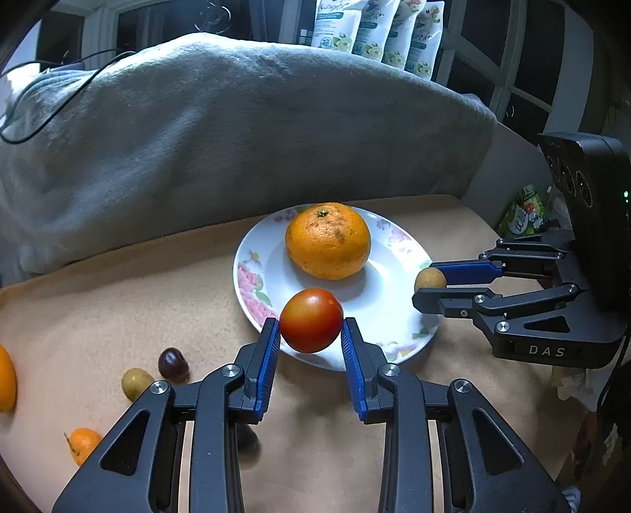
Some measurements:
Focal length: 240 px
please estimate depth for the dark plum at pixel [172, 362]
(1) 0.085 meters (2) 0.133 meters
2
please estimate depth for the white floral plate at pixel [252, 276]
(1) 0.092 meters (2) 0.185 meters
2
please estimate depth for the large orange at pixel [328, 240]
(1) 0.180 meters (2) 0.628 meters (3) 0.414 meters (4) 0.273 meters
1
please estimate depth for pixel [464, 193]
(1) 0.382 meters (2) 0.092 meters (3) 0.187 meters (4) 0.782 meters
1
